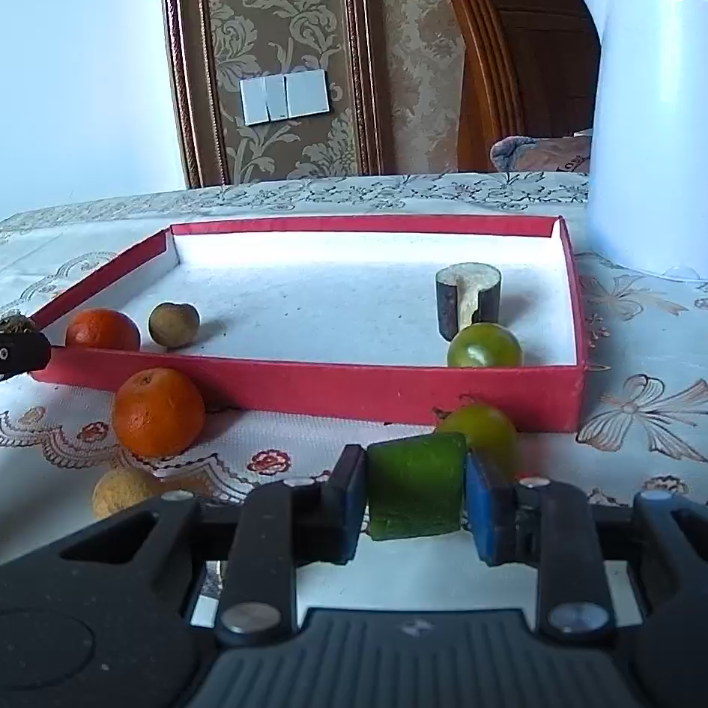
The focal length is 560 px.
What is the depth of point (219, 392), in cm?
24.8
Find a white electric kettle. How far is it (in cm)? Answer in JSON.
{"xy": [687, 170], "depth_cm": 33.5}
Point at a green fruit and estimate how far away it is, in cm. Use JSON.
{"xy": [483, 345], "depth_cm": 24.0}
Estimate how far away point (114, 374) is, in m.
0.26
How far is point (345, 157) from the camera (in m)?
1.12
